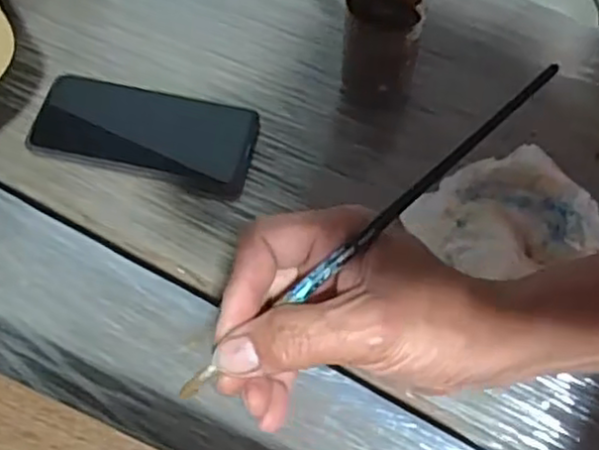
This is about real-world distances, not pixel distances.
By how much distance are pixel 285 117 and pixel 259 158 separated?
0.154 ft

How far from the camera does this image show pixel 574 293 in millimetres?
303

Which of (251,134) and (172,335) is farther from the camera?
(251,134)

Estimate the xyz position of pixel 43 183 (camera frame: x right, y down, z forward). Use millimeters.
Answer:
(-200, -32, 539)

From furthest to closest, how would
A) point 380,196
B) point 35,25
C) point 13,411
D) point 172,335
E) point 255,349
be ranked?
point 35,25
point 380,196
point 172,335
point 13,411
point 255,349

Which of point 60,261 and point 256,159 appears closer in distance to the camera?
point 60,261

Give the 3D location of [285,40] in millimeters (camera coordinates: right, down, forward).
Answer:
(-12, -164, 608)

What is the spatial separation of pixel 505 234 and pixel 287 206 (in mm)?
166

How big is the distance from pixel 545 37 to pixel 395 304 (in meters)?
0.44

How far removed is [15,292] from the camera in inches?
18.05

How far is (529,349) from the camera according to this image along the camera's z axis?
0.29 metres

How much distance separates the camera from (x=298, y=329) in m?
0.27

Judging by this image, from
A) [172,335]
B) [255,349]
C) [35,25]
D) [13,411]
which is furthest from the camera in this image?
[35,25]

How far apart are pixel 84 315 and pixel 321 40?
0.32m

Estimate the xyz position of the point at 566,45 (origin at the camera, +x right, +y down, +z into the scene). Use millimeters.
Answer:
(240, -162, 609)

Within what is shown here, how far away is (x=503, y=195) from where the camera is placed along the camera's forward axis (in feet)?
1.71

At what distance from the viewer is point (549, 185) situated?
52.6cm

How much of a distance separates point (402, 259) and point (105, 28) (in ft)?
1.41

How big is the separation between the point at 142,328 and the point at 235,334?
0.606 ft

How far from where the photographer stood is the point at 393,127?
0.57m

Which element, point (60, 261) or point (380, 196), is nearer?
point (60, 261)

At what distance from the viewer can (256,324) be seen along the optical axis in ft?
0.92

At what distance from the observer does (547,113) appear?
1.895 feet
